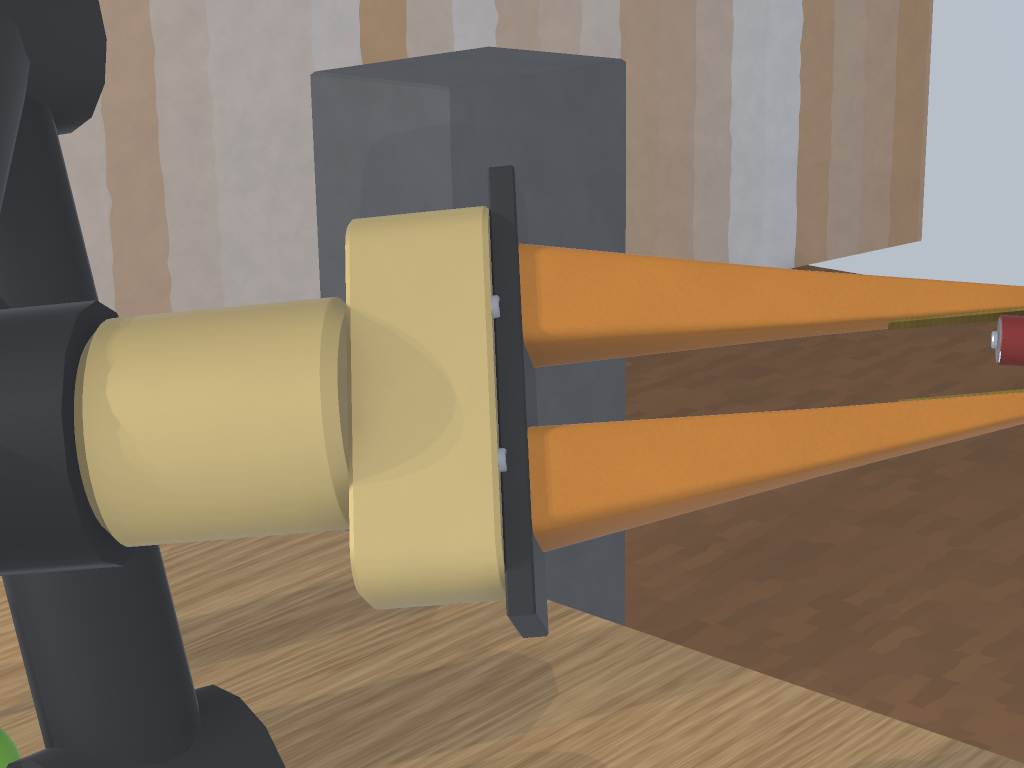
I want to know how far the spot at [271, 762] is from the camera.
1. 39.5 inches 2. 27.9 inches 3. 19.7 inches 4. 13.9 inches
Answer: 2
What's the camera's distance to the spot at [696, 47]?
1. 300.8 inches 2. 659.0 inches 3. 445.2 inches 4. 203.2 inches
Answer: 4
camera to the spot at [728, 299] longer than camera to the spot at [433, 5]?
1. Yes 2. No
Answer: 2
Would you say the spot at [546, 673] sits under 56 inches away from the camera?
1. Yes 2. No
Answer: 1
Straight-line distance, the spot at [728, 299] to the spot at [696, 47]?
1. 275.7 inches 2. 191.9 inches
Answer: 2
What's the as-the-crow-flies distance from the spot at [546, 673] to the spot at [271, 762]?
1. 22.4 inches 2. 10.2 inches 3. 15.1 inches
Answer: 3
